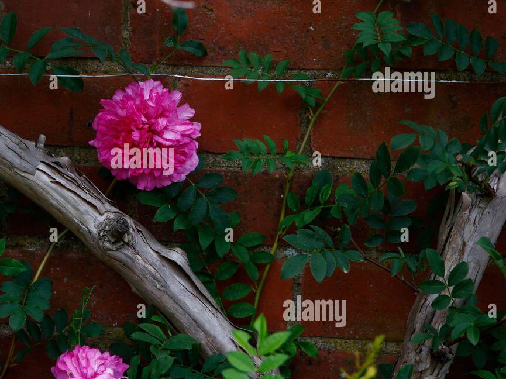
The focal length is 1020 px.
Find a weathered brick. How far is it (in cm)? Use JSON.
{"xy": [256, 25], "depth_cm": 87.4}
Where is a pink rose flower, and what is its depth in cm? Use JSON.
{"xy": [147, 135], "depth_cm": 83.4}
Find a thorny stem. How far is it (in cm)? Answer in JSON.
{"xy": [292, 172], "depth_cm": 86.8}
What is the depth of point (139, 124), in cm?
83.3
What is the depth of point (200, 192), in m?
0.87
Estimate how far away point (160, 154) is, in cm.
83.8
